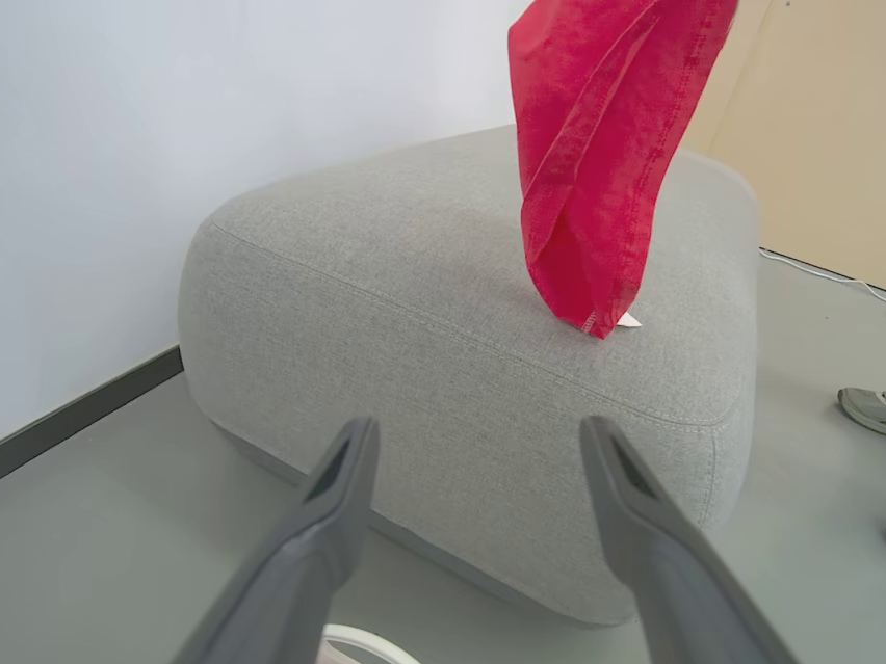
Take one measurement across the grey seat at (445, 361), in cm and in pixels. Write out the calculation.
True size ≈ 53.3 cm
Endpoints: (180, 325), (751, 403)
Size in the image = √((751 - 180)² + (403 - 325)²) = 576 px
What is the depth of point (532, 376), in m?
0.380
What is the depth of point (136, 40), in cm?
51.3
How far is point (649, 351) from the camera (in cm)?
39.0
